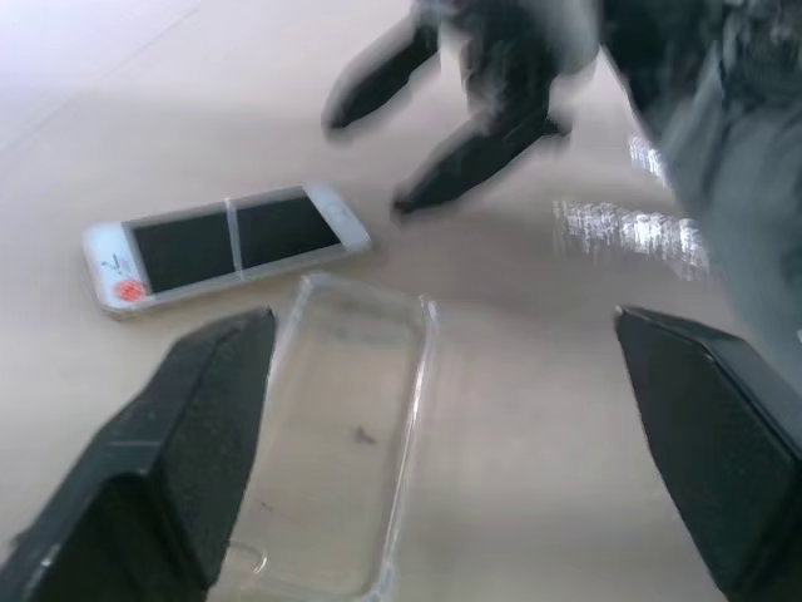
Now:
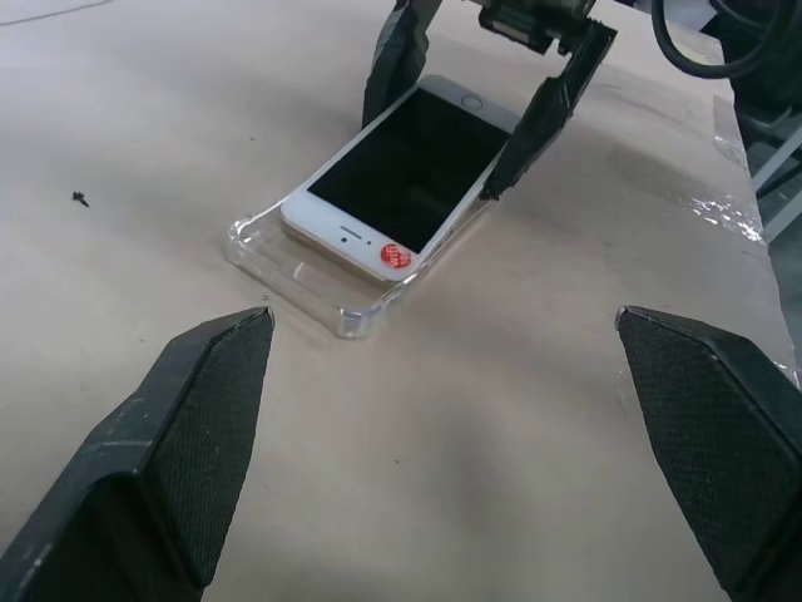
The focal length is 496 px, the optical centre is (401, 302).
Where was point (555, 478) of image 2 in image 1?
out of view
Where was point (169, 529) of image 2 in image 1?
on the gripper
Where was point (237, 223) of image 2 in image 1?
hidden
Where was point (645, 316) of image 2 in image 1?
on the gripper
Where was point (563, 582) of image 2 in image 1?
out of view
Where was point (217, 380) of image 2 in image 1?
on the gripper
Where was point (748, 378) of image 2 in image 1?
on the gripper
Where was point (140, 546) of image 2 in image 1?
on the gripper
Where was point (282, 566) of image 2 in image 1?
out of view
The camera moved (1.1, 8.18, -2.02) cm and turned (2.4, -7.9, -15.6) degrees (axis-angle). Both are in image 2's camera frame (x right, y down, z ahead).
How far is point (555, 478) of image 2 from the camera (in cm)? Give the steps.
Match in image 1: out of view, so can't triangulate
Depth ~ 12.7 cm
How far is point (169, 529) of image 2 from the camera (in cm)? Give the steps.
Match in image 1: it moves with the camera, so can't triangulate
Depth ~ 6.0 cm
